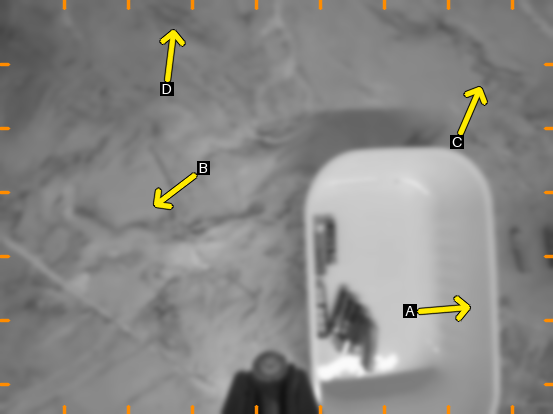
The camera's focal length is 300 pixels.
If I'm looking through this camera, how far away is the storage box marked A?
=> The camera is 30.0 centimetres from the storage box marked A.
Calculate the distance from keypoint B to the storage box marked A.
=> About 31.9 centimetres apart.
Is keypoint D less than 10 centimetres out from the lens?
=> No
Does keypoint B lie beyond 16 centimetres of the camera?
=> Yes
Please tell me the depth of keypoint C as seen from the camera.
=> Around 34.9 centimetres.
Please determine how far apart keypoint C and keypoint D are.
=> About 33.6 centimetres apart.
